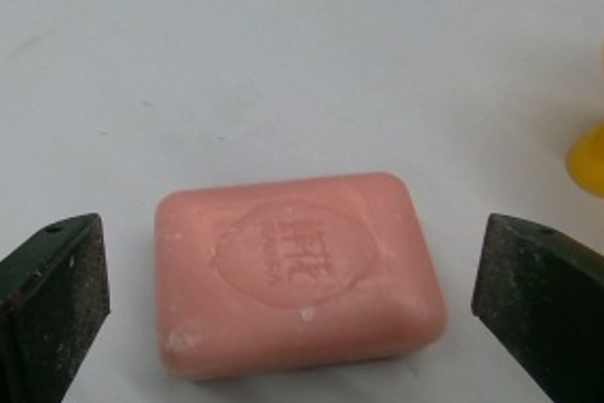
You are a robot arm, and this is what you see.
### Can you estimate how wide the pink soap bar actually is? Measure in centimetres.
About 5.1 cm, judging by the image.

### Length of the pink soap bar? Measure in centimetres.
7.3 cm or so.

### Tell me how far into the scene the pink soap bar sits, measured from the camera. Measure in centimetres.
11.9 cm.

